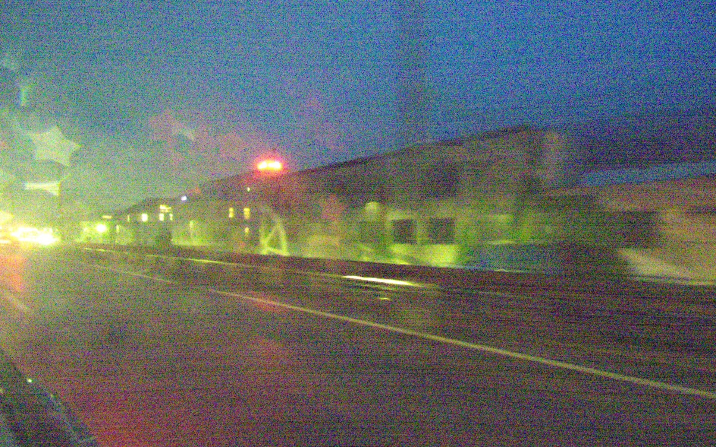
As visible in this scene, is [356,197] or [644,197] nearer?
[644,197]

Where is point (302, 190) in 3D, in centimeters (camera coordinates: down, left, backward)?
(-440, 705, -5248)

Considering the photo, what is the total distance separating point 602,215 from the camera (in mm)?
27262

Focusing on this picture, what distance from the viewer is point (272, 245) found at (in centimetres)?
5832

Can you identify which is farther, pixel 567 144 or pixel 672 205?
pixel 567 144

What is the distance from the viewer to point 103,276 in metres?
12.0

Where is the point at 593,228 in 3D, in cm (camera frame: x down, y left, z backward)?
(44, -1789, -2766)

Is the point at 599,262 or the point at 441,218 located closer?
the point at 599,262

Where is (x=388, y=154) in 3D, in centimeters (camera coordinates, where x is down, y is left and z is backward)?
(-751, -406, -4226)

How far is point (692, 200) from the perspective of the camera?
23771mm

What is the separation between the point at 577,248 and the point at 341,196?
26.7 metres

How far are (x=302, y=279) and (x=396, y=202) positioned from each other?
62.5ft

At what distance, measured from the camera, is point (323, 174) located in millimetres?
49070

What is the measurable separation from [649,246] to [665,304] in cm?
2692

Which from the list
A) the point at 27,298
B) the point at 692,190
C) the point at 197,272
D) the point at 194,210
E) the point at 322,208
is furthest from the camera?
the point at 194,210

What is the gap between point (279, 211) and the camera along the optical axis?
5695cm

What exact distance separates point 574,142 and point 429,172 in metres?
13.8

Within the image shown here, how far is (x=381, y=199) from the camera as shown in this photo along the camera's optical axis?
42.2m

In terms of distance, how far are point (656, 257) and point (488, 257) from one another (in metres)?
10.7

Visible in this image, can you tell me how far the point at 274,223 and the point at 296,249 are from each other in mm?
6628

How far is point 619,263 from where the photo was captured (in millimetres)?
26515

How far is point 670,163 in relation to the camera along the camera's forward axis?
2788 inches

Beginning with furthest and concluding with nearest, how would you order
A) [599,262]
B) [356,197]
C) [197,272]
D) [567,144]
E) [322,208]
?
[322,208], [356,197], [567,144], [599,262], [197,272]
